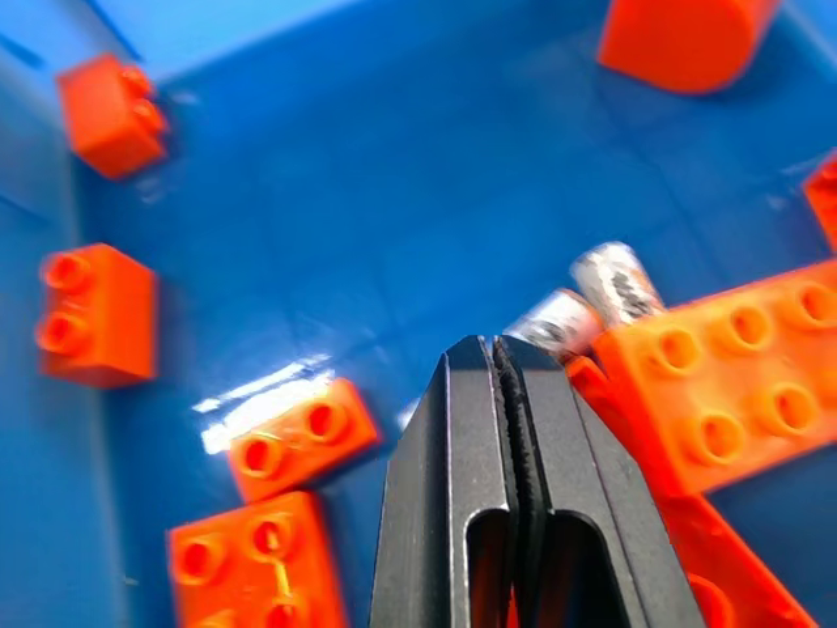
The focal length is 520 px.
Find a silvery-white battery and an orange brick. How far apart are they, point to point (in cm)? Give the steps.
Silvery-white battery: at (611, 278), depth ≈ 11.6 cm
Orange brick: at (94, 336), depth ≈ 12.3 cm
Gap in the image plane ≈ 12.2 cm
Depth gap = 12.3 − 11.6 = 0.7 cm
Total distance = √(gap in the image plane² + depth gap²) = √(12.2² + 0.7²) = 12.2 cm
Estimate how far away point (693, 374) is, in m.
0.09
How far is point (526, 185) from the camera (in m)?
0.14
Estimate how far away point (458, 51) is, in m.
0.16
